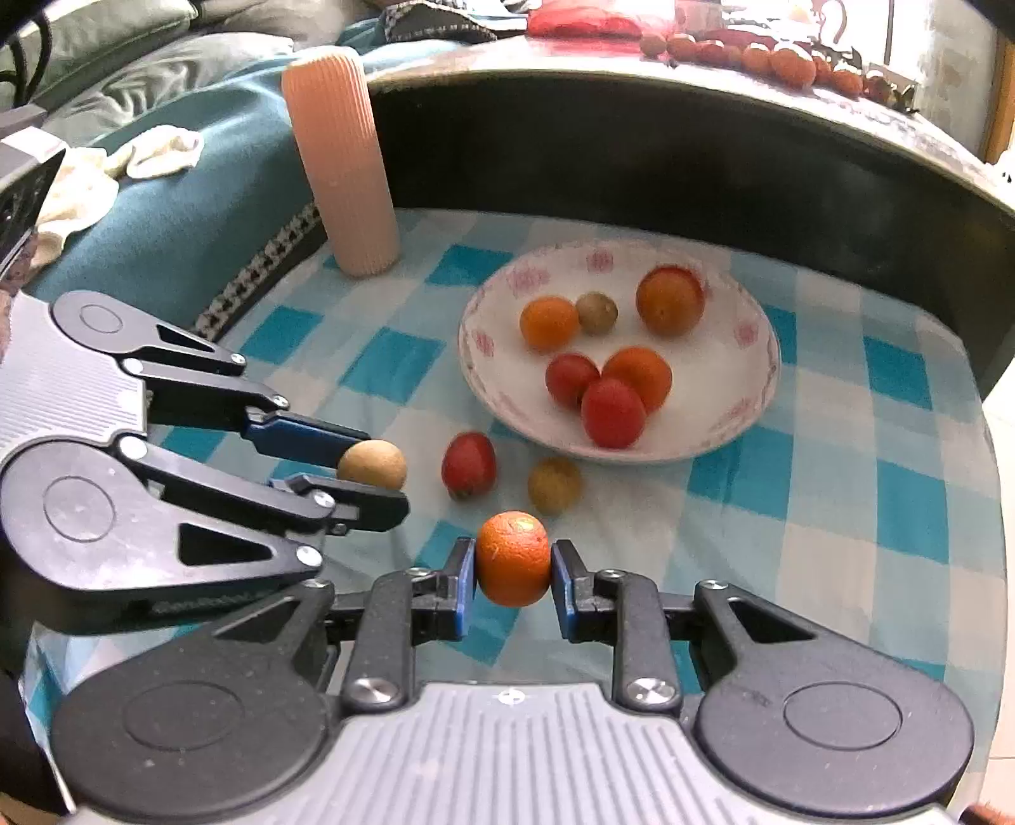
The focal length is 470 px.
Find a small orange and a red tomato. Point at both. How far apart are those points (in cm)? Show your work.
Small orange: at (512, 559), depth ≈ 13.2 cm
Red tomato: at (467, 464), depth ≈ 22.0 cm
Offset across the image ≈ 3.1 cm
Depth offset = 22.0 - 13.2 = 8.8 cm
Total distance = √(offset across the image² + depth offset²) = √(3.1² + 8.8²) = 9.3 cm
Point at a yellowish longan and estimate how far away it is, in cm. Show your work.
Position in the image: (555, 485)
Opposite edges: (528, 495), (582, 477)
Size in pixels = √((582 - 528)² + (495 - 477)²) = 57 px
True size ≈ 2.7 cm
Distance from the camera = focal length · true size / size in pixels = 470 · 2.7 / 57 = 22.3 cm
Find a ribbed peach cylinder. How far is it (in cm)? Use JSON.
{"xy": [342, 158], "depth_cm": 27.2}
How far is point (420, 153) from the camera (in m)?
0.365
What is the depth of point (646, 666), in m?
0.061
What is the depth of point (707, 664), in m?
0.076
